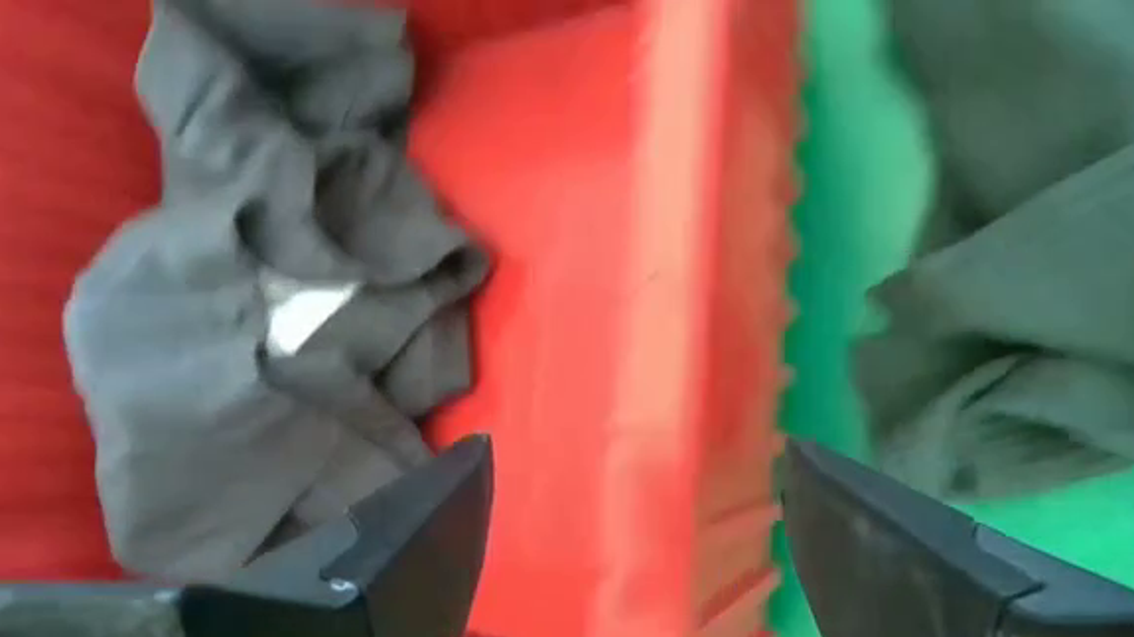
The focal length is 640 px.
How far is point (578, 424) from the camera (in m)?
0.347
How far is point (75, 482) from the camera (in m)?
0.379
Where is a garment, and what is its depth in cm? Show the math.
Position in the image: (255, 434)
Edge pixels: (91, 263), (467, 326)
Apparent span = √((467 − 91)² + (326 − 263)²) = 381 px
True span ≈ 20.4 cm
Depth = focal length × true span ÷ apparent span = 640 × 20.4 ÷ 381 = 34.3 cm
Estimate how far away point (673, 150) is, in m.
0.151
